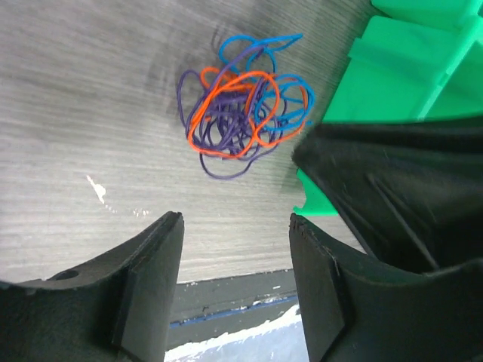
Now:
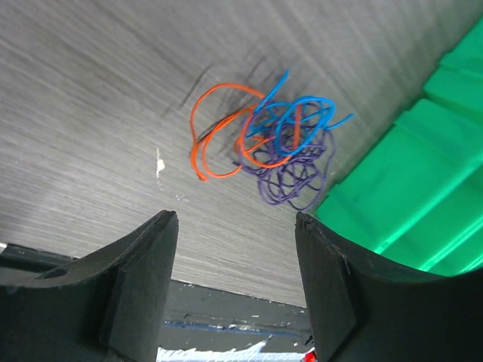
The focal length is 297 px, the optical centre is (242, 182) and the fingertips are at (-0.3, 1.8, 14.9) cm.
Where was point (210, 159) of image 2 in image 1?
[152, 166]
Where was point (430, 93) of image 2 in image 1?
[380, 6]
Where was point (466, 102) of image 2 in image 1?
[420, 6]
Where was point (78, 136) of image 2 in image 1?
out of view
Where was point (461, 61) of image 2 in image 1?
out of view
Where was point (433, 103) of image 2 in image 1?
[387, 18]
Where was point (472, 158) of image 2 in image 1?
[441, 74]
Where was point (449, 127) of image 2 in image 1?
[408, 44]
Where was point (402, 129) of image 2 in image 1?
[360, 61]
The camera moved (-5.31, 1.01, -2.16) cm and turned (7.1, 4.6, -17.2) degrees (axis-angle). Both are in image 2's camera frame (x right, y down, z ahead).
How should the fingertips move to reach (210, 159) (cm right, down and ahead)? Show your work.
Match in image 1: (152, 166)
Lens distortion: small
Corrected for the turn = (152, 166) rotated by (-7.1, -4.6, 17.2) degrees = (130, 172)
Shift in x = 130 - 210 = -80 px
Pixels from centre = 130 - 242 = -112 px
Depth = (focal length * move right - pixels from centre * move ahead) / shift = (297 * (-5.31) - (-112) * (-2.16)) / (-80) = (-1577.07 - 241.92) / (-80) = -1818.99 / (-80) = 22.7 cm
Right of the camera = (x - centre x) * depth / focal length = (210 - 242) * 22.7 / 297 = -2.4 cm
Down from the camera = (y - centre y) * depth / focal length = (159 - 182) * 22.7 / 297 = -1.8 cm
From the fingertips = (right, down, depth) - fingertips = (-2.4, -1.8, 22.7) - (-0.3, 1.8, 14.9) = (-2.1, -3.6, 7.8) cm
Would the fingertips close on that exact spot? no
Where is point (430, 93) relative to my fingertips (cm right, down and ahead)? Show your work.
Match in image 1: (380, 6)
Lens distortion: small
Corrected for the turn = (380, 6) rotated by (-7.1, -4.6, 17.2) degrees = (382, 97)
Shift in x = 382 - 430 = -48 px
Pixels from centre = 382 - 242 = 140 px
Depth = (focal length * move right - pixels from centre * move ahead) / shift = (297 * (-5.31) - 140 * (-2.16)) / (-48) = (-1577.07 - (-302.4)) / (-48) = -1274.67 / (-48) = 26.6 cm
Right of the camera: about 17.1 cm
Down from the camera: about -8.2 cm
From the fingertips = (right, down, depth) - fingertips = (17.1, -8.2, 26.6) - (-0.3, 1.8, 14.9) = (17.4, -10.0, 11.7) cm
Would the fingertips close on that exact spot? no
